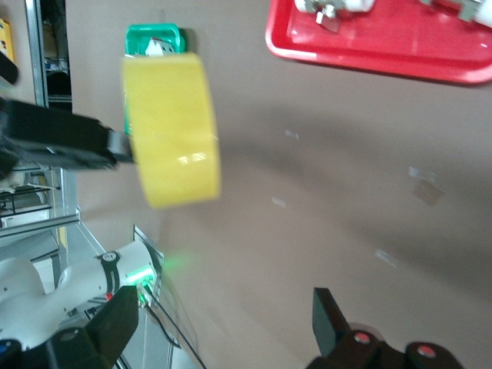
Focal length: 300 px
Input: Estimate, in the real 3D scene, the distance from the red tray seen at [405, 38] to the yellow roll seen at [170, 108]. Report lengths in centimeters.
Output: about 31.0 cm
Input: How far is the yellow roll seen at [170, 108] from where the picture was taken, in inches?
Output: about 9.7 in
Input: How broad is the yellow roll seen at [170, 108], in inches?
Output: about 2.7 in
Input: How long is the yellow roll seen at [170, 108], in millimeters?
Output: about 131 mm
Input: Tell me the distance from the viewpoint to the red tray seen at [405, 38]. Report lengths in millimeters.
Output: about 366 mm
